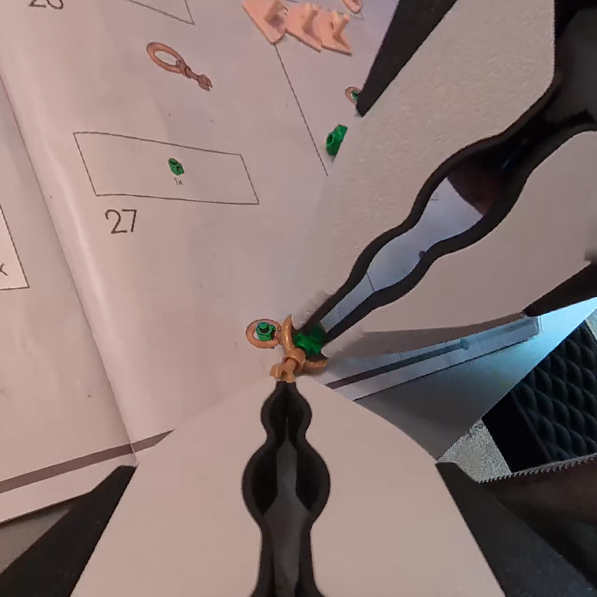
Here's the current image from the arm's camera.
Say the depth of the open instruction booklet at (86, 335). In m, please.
I'd say 0.124 m.
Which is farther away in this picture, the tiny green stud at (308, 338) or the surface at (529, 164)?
That would be the tiny green stud at (308, 338).
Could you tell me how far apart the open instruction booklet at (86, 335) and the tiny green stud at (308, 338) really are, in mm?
approx 62 mm
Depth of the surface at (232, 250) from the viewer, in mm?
About 162 mm.
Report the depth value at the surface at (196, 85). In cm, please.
It's roughly 18.4 cm from the lens.
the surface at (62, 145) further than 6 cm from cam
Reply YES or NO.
YES.
